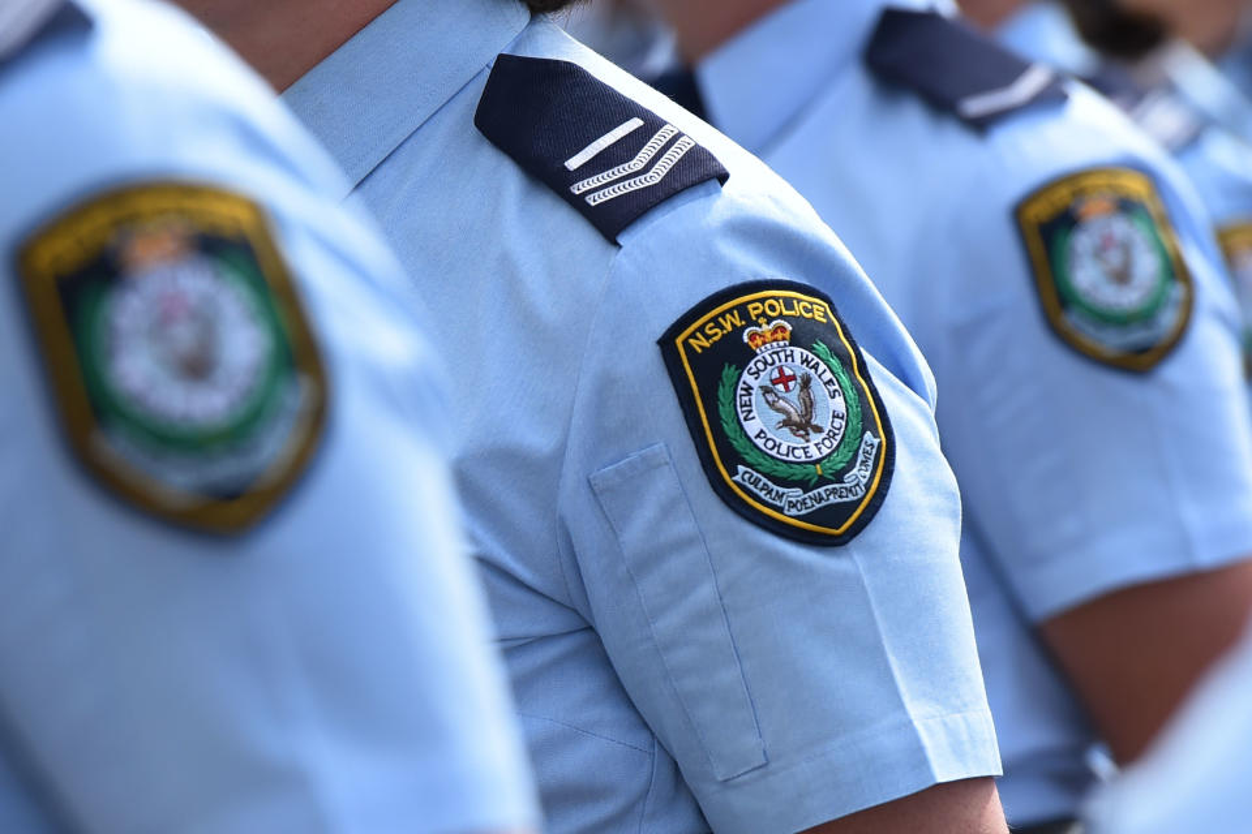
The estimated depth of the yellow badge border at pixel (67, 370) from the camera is 67.4 centimetres.
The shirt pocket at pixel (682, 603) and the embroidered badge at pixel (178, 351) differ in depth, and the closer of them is the embroidered badge.
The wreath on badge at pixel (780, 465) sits 93.9 centimetres from the camera.
